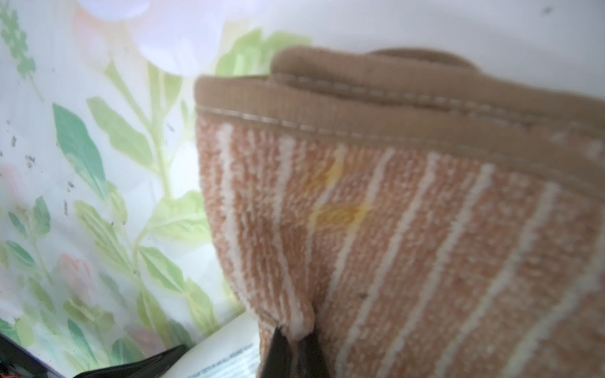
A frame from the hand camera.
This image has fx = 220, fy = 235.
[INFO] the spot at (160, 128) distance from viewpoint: 0.107 meters
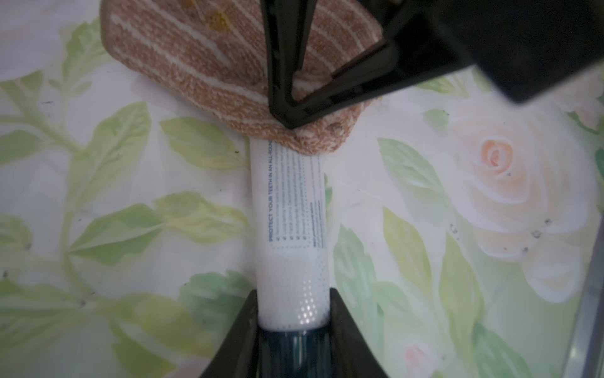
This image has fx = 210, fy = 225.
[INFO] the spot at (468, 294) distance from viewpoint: 0.115 meters
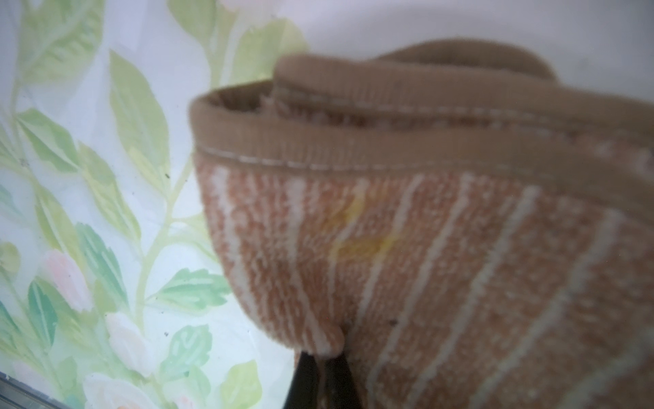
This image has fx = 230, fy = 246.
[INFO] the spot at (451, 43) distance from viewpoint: 0.063 meters
